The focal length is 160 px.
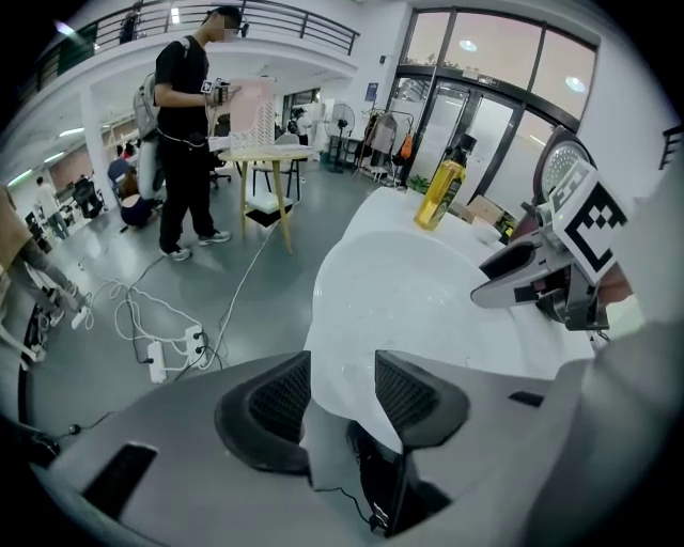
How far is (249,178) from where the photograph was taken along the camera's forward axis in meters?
2.092

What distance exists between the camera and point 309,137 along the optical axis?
3529 millimetres

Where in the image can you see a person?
[187, 129]

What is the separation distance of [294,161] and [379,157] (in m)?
2.630

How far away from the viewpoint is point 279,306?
0.927 metres

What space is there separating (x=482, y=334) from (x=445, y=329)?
0.145 feet

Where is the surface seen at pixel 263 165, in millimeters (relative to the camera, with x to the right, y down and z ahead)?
(-830, -1133, 1395)

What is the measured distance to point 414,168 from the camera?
284.6cm

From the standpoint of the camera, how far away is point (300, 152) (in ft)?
2.436

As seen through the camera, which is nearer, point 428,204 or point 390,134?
point 428,204

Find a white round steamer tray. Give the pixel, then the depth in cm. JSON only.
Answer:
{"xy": [417, 300], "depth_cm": 15.3}

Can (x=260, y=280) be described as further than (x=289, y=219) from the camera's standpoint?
No

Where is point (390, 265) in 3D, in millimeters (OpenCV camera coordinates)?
(47, -8, 156)

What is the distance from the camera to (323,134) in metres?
3.267

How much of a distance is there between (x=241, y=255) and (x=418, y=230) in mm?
1233

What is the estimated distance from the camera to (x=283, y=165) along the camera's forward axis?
4.574ft

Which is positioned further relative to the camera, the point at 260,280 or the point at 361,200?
the point at 361,200

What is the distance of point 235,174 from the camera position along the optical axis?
7.342ft

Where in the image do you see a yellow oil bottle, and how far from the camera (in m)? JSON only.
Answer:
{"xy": [440, 191], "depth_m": 0.259}

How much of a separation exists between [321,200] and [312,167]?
190.2 cm
